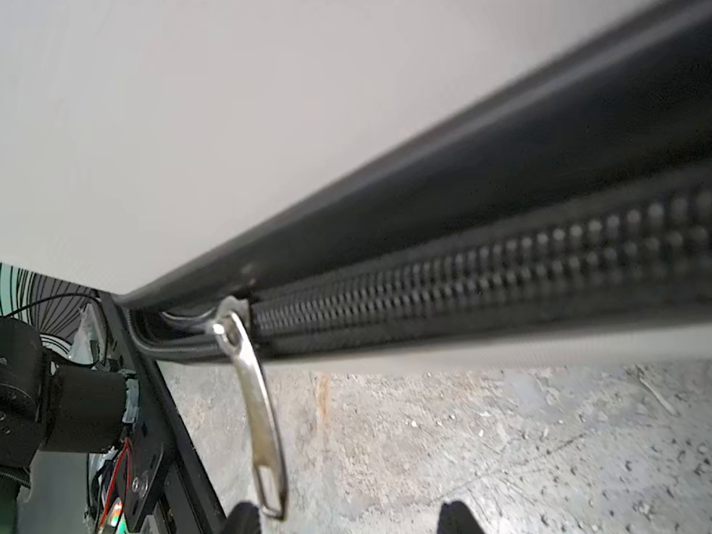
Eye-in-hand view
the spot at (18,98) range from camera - 3 inches
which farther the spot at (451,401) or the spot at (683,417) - the spot at (451,401)
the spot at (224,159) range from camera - 3 inches
